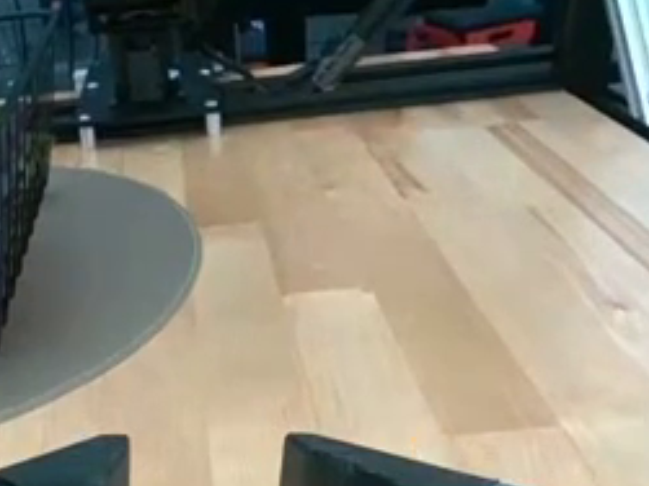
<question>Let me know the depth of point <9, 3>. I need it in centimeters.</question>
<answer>~116.8 centimeters</answer>
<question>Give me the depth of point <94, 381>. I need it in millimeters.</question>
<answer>~427 millimeters</answer>
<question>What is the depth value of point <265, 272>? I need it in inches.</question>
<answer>~21.1 inches</answer>
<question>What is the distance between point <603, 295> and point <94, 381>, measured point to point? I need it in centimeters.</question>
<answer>~28.5 centimeters</answer>
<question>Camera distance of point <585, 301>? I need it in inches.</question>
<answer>~19.7 inches</answer>
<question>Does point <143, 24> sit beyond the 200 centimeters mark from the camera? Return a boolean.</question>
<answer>false</answer>
